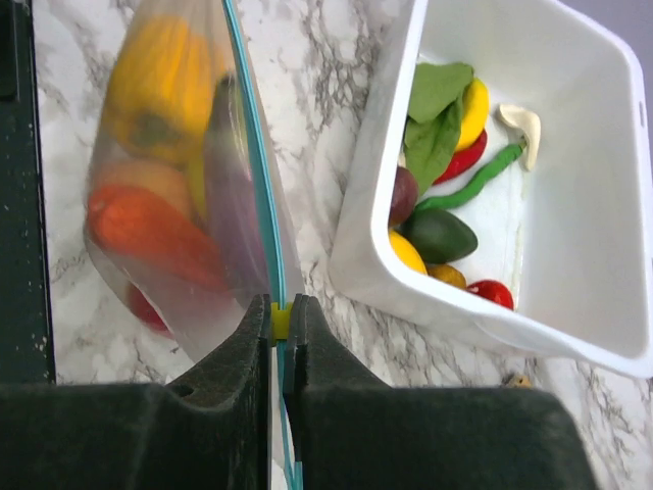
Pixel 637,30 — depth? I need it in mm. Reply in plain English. It's 632 millimeters away.
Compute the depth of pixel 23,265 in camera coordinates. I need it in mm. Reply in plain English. It's about 350 millimeters away.
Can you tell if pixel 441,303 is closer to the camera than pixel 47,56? Yes.
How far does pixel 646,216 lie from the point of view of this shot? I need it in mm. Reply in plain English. About 468 millimeters from the camera.
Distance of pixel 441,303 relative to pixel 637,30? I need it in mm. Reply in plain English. Around 572 millimeters.
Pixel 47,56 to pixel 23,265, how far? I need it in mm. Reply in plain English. Estimated: 207 millimeters.
